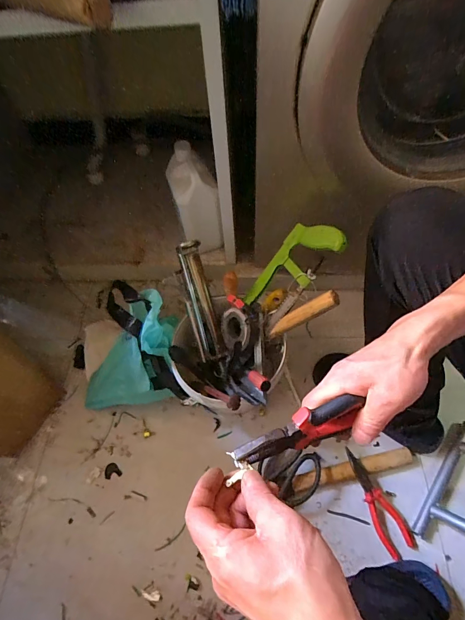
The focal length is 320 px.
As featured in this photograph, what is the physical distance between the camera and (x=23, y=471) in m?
0.670

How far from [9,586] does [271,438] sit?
0.646 metres

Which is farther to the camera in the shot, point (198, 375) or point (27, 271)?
point (27, 271)

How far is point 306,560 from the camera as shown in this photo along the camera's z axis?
20.4 cm

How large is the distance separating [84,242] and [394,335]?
0.813 metres

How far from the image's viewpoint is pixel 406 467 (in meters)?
0.645

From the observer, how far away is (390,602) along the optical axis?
0.471 m

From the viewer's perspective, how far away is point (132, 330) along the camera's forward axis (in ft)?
1.997

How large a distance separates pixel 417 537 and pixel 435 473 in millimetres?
123

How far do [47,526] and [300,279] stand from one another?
0.674m

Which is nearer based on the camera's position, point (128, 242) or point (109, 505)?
point (109, 505)

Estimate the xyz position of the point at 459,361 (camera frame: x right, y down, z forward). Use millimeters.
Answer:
(307, 69, 436)

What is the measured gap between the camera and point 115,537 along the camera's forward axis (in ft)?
2.007

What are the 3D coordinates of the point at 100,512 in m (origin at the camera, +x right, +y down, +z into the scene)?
(-0.258, 0.395, 0.629)

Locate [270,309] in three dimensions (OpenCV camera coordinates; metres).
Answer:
(0.076, -0.002, 0.639)

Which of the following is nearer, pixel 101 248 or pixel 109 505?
pixel 109 505

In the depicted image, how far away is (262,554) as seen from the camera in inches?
8.28

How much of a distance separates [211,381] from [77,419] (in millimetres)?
333

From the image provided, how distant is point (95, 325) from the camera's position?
2.749 ft

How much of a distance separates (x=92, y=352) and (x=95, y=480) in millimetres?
294

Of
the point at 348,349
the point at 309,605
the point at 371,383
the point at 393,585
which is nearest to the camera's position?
the point at 309,605

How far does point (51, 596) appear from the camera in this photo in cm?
57.5

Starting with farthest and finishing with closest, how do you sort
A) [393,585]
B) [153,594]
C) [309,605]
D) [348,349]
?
[348,349], [153,594], [393,585], [309,605]
